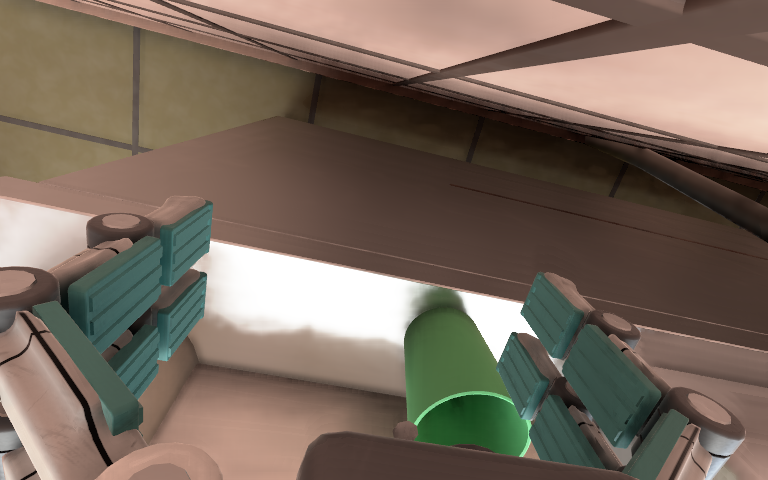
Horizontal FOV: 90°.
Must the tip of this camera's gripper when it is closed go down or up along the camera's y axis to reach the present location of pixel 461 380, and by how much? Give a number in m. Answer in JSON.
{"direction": "down", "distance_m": 0.053}

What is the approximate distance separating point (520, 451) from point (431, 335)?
79 millimetres

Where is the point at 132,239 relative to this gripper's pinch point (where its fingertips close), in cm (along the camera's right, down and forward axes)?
(-5.8, -2.0, -5.0)

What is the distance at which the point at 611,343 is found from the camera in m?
0.107

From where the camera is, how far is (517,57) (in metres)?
0.145

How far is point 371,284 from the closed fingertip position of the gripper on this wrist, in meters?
0.122

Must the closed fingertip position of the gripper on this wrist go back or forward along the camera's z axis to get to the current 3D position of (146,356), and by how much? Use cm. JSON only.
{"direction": "back", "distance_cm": 4.2}

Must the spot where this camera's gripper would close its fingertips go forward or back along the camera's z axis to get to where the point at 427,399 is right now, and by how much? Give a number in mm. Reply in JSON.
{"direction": "forward", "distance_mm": 52}

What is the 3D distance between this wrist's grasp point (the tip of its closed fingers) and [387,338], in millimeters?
149

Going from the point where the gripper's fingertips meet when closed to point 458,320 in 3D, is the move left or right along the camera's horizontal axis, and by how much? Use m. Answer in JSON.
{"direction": "right", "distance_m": 0.056}

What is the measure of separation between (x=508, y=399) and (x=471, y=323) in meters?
0.075

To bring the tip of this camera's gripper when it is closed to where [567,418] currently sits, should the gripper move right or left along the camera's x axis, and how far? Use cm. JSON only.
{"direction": "right", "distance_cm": 6.1}

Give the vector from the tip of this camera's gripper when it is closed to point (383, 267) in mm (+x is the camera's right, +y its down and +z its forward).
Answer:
(5, -1, 129)

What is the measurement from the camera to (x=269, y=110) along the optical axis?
1025 mm

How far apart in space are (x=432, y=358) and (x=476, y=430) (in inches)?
2.38

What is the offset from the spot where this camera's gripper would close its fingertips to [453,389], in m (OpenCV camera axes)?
(0.041, 0.056, 0.048)

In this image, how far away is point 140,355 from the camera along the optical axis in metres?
0.102

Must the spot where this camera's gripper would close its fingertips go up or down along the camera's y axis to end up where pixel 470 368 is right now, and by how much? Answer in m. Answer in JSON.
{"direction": "down", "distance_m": 0.050}

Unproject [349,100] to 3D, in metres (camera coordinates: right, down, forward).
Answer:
(-0.092, -0.371, 1.023)

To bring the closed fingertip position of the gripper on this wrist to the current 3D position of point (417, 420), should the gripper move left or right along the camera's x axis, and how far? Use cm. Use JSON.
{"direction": "right", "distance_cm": 2.3}
